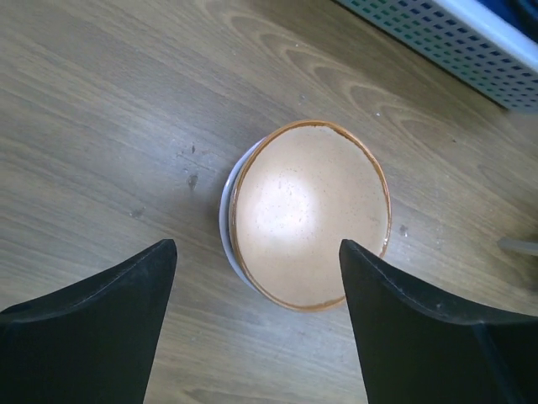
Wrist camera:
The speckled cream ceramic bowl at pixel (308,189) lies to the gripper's right.
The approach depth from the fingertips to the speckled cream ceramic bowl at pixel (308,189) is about 5.6 cm.
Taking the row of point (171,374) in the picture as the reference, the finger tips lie above it.
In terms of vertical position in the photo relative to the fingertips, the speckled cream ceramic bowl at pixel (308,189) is further up.
